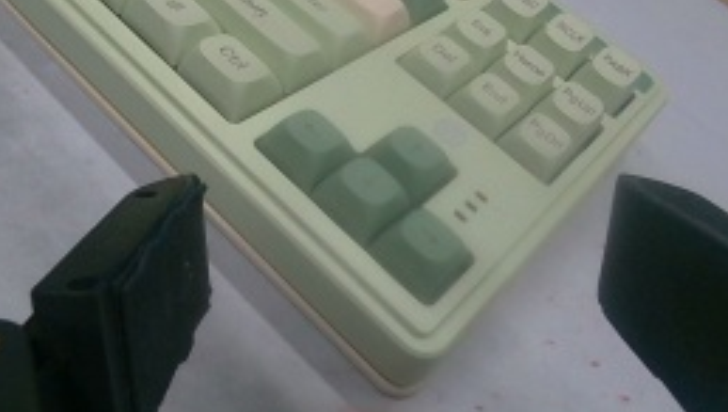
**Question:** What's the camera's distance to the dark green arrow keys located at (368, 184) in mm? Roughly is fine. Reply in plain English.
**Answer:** Maybe 143 millimetres.

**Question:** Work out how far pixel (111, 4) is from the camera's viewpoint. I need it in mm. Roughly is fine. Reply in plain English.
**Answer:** I'd say 164 millimetres.

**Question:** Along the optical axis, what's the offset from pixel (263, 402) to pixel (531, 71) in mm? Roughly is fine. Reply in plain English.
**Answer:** About 52 millimetres.

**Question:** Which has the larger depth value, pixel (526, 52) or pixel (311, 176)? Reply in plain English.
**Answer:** pixel (526, 52)

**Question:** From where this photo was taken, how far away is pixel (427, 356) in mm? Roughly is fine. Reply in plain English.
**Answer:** Looks like 134 millimetres.

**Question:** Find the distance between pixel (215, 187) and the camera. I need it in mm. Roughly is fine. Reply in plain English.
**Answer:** It's about 150 millimetres away.

